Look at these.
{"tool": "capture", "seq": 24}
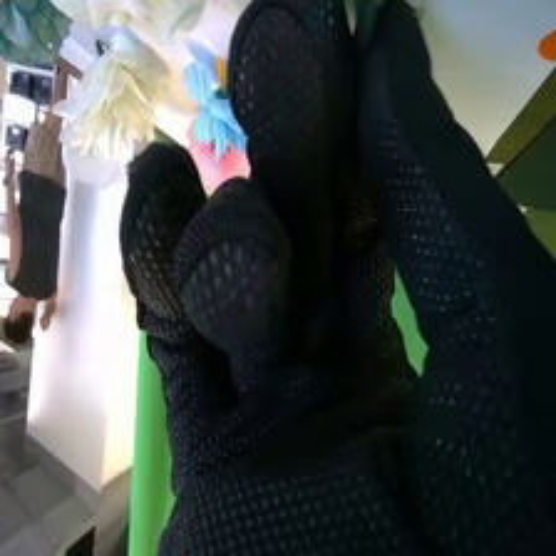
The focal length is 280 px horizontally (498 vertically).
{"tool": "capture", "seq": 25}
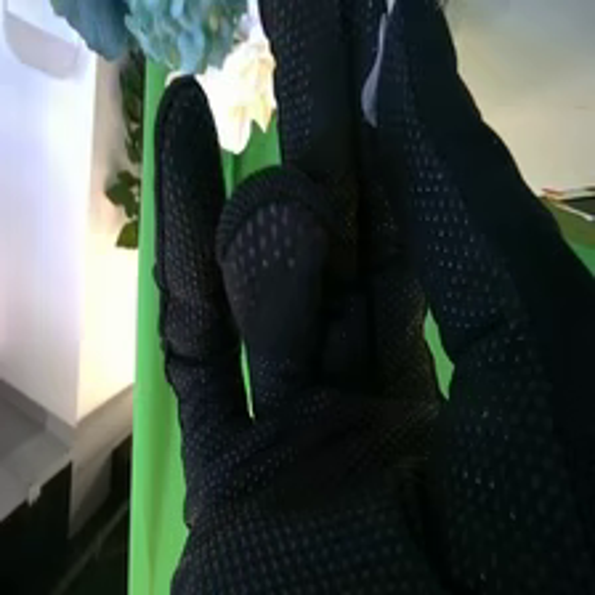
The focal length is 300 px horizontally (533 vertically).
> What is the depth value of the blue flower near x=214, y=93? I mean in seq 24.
0.15 meters
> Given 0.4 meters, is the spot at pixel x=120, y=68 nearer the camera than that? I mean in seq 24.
yep
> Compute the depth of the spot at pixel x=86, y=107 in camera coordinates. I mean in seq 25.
2.54 meters
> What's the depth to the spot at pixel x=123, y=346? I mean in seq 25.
3.25 meters
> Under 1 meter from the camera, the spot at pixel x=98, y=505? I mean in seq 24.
nope
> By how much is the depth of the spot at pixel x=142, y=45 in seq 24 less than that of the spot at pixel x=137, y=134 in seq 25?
2.68 meters
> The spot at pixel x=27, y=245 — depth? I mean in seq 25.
2.68 meters
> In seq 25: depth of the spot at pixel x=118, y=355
3.20 meters
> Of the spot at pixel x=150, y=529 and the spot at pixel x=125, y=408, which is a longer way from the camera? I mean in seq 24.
the spot at pixel x=125, y=408
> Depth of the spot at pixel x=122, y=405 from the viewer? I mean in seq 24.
3.01 meters
